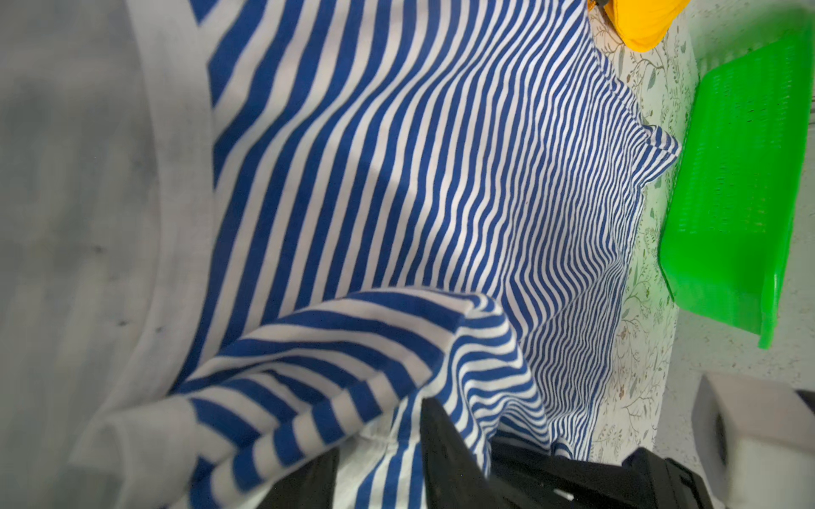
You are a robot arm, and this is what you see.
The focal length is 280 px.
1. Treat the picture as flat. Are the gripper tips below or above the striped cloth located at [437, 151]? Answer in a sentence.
The gripper tips appear below the striped cloth located at [437, 151] in the picture.
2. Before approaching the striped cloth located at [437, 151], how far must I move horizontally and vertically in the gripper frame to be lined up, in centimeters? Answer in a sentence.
The in-plane displacement from the gripper axis to the striped cloth located at [437, 151] amounts to 2.1 cm right and 6.8 cm up.
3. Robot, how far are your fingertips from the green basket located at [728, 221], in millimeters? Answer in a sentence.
Measured at the fingertips, my distance to the green basket located at [728, 221] is 443 mm.
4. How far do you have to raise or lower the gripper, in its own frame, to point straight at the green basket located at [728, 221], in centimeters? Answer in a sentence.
The TCP, moving up or down in the tool frame to center on the green basket located at [728, 221], needs to go 2.6 cm down.
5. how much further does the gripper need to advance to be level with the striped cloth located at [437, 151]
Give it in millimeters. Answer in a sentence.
The axial distance from the jaws to the striped cloth located at [437, 151] is 70 mm.
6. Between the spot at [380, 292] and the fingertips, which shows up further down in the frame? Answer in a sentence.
The fingertips are further down in the frame.
